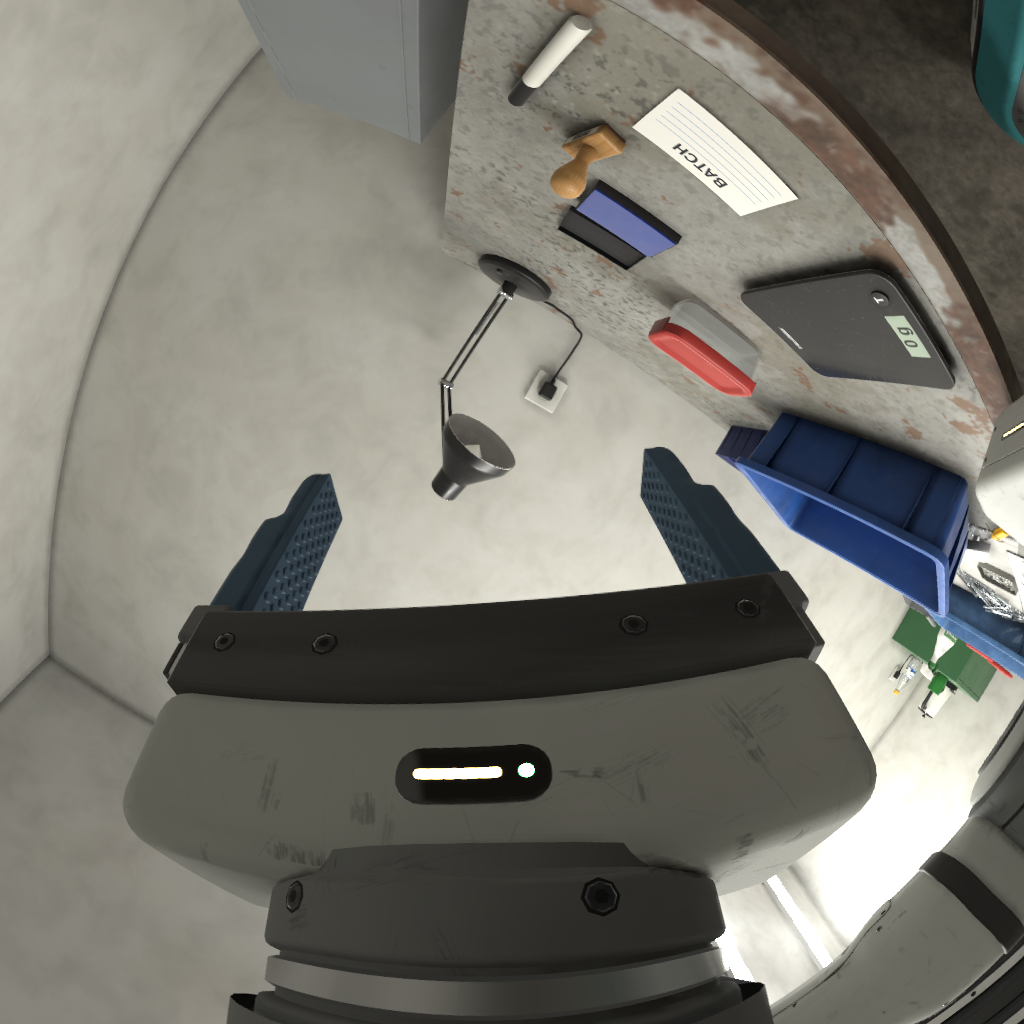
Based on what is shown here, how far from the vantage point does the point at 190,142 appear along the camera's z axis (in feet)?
2.520

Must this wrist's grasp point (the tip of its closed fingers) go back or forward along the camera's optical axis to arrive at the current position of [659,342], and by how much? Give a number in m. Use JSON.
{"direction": "forward", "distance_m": 0.472}

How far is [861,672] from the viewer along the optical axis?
1.737 m

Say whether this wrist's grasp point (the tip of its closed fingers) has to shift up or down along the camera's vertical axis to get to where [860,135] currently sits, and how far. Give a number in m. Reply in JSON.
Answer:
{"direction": "up", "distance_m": 0.247}

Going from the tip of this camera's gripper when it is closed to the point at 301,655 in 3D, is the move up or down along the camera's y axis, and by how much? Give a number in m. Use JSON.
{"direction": "down", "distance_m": 0.033}

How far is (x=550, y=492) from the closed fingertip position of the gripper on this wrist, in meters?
1.060

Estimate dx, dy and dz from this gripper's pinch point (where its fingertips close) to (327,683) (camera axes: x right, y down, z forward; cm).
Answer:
(-1.9, 3.6, -10.0)

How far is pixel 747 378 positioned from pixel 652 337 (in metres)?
0.149

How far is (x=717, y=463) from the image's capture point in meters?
1.277

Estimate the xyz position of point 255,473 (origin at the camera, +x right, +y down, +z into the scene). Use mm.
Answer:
(-660, -99, 1073)

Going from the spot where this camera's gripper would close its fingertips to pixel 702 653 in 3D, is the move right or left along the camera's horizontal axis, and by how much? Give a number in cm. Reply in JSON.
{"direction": "right", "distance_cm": 3.7}

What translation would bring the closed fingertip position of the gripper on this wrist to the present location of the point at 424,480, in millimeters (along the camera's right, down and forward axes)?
(-211, -69, 991)

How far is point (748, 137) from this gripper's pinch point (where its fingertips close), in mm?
326

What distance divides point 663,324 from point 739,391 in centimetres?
15.7

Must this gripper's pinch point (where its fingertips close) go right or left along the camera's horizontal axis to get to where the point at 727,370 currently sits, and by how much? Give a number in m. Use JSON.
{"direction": "right", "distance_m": 0.306}

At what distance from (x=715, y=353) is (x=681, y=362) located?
0.289 ft

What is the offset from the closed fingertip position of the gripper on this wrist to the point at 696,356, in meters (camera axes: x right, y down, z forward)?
(0.270, -0.210, 0.436)

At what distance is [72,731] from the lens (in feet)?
3.040

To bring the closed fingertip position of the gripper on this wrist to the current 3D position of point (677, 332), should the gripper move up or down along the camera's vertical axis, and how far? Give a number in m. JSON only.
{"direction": "up", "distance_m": 0.228}

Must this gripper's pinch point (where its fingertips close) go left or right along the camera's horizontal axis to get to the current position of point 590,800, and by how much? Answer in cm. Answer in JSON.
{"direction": "right", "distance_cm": 1.8}
